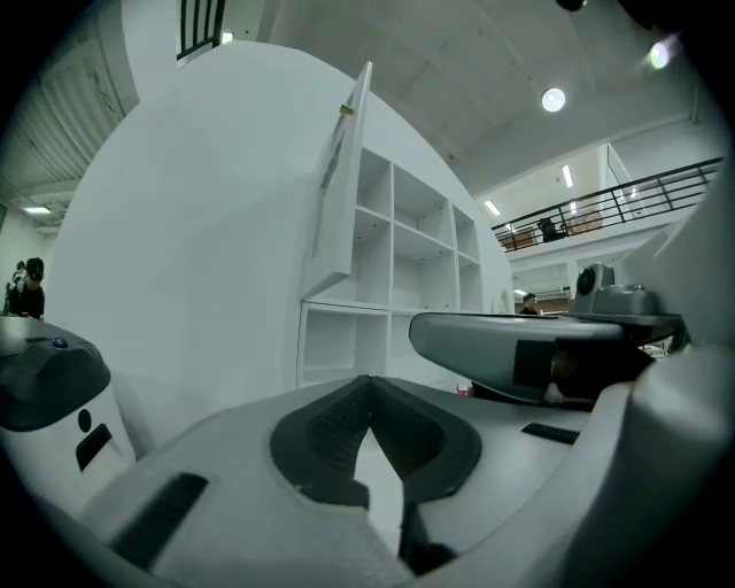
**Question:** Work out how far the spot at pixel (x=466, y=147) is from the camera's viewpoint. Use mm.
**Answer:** 3600 mm

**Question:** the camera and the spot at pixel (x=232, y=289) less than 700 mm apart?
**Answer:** Yes

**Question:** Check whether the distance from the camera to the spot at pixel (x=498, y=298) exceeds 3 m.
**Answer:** No

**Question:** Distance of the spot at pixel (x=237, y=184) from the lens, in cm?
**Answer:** 54.1 cm

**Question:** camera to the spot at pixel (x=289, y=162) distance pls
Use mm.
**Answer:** 667 mm

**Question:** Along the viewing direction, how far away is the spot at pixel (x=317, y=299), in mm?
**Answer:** 426 mm

